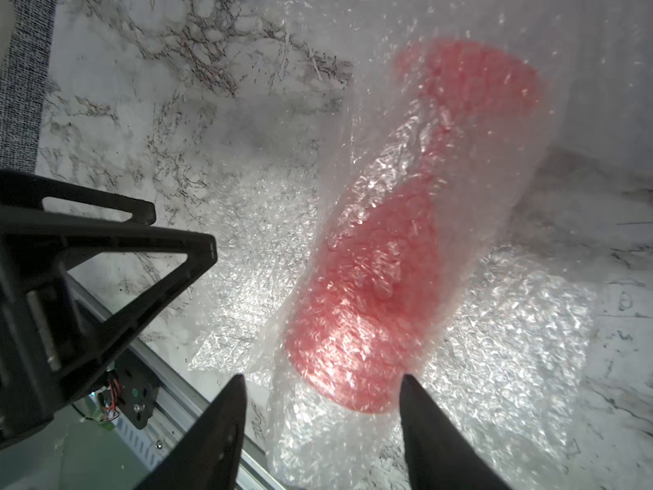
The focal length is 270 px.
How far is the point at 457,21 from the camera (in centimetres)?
19.1

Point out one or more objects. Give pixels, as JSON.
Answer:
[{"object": "wrapped red glass", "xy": [365, 317]}]

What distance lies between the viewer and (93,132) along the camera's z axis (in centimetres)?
37.7

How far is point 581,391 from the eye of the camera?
17.7 centimetres

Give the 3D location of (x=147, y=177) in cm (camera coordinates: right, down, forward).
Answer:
(-22.2, -7.8, 33.4)

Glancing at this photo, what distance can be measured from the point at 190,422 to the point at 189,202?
0.236 meters

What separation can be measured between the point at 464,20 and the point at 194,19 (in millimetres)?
273

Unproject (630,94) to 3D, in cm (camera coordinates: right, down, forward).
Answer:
(17.7, -8.2, 15.9)

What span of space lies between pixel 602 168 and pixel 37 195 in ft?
1.111

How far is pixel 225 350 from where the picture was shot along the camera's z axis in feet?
0.966

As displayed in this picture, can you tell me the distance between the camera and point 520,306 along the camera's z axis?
18.7 centimetres

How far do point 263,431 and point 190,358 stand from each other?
11.4 cm

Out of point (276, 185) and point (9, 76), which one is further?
point (9, 76)

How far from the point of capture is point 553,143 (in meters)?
0.174

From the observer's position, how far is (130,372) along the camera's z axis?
346 millimetres

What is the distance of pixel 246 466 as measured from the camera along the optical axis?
0.944ft

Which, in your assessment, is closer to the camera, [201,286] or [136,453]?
[201,286]

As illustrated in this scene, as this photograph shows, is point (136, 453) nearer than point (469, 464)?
No
